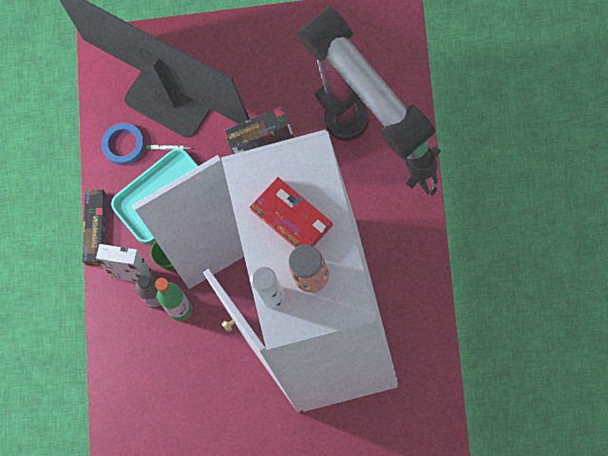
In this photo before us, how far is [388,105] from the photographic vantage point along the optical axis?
3.777 meters

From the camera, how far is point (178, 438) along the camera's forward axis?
413.9cm

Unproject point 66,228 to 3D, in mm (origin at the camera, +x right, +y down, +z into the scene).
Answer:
(-736, 1, 5281)

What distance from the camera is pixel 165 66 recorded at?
419.4 cm

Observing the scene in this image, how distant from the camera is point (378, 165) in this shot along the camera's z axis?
4292 mm

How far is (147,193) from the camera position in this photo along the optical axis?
434.5 centimetres

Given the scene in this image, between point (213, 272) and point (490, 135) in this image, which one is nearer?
point (213, 272)

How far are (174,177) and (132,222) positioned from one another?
0.158m

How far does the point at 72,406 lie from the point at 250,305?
1099 millimetres

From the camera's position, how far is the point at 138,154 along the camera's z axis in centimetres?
436.2

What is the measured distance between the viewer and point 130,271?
418.0 cm

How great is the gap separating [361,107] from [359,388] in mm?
739

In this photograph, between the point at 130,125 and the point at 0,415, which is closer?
the point at 130,125

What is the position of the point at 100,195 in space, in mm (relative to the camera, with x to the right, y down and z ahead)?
(-518, -83, 4325)

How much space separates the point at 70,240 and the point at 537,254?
1432 mm

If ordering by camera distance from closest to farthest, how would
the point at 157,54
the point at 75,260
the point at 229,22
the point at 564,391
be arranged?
1. the point at 157,54
2. the point at 229,22
3. the point at 564,391
4. the point at 75,260

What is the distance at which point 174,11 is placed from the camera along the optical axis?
5.467m
